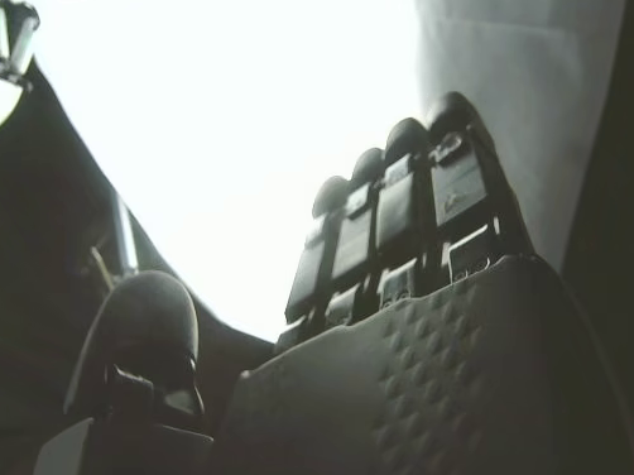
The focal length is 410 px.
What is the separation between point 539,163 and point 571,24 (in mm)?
96

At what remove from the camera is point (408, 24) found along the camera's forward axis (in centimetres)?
30.2

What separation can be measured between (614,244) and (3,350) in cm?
100.8

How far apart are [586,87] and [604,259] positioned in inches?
5.85

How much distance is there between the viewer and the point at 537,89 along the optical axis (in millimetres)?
270

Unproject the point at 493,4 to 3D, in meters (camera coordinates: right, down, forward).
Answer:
(0.108, -0.143, 0.256)

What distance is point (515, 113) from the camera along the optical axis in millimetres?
288

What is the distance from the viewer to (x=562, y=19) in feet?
0.779

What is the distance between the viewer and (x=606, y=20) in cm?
22.9

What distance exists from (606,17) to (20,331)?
1.021 m

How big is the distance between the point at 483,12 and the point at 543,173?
122 mm

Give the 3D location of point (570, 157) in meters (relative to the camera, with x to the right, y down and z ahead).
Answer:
(0.178, -0.056, 0.288)

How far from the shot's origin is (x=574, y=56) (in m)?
0.246

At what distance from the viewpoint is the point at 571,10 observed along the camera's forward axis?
0.233 m

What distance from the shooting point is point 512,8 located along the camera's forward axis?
0.250 meters

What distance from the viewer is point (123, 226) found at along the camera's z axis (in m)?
0.669

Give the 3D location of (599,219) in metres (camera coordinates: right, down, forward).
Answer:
(0.214, -0.014, 0.308)
